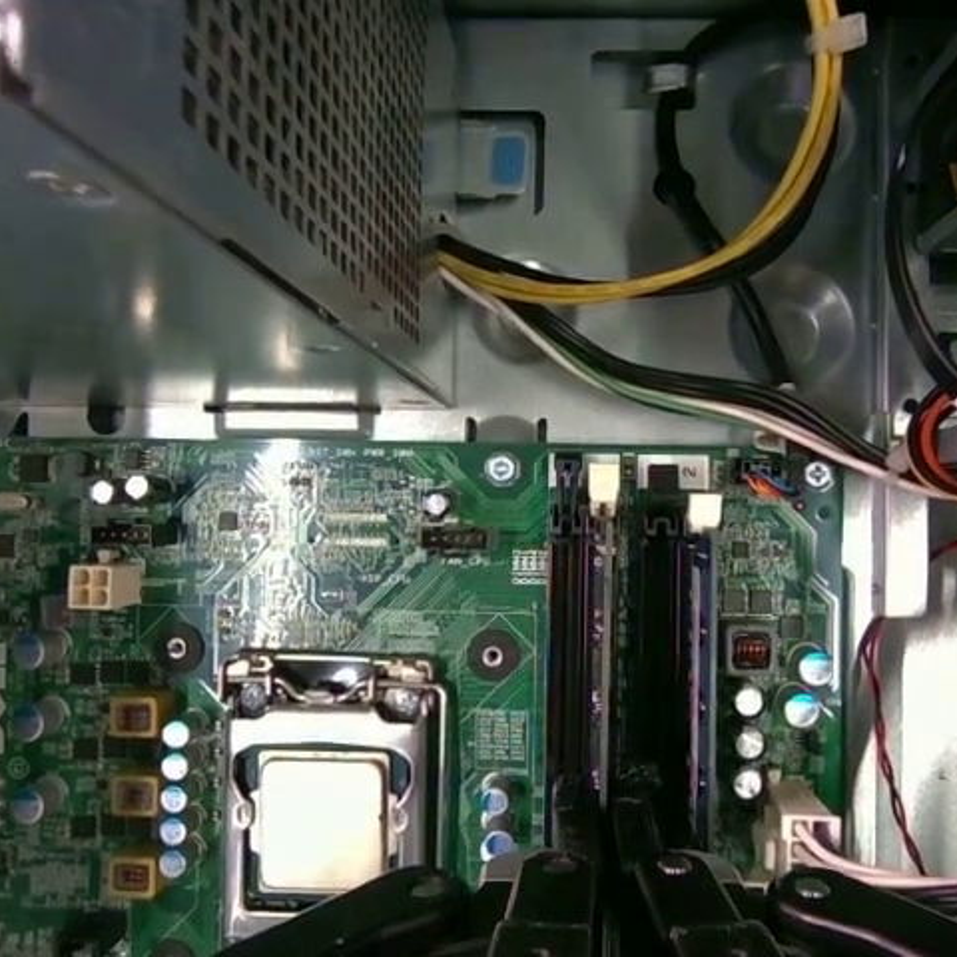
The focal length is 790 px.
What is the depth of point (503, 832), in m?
0.181
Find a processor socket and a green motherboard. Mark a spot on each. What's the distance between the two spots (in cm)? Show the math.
Processor socket: pixel (337, 796), depth ≈ 17.9 cm
Green motherboard: pixel (138, 603), depth ≈ 18.7 cm
Difference across the image ≈ 6.6 cm
Depth difference = 18.7 - 17.9 = 0.8 cm
Distance = sqrt(difference across the image^2 + depth difference^2) = sqrt(6.6^2 + 0.8^2) = 6.6 cm
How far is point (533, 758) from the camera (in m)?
0.183
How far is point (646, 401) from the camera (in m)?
0.179
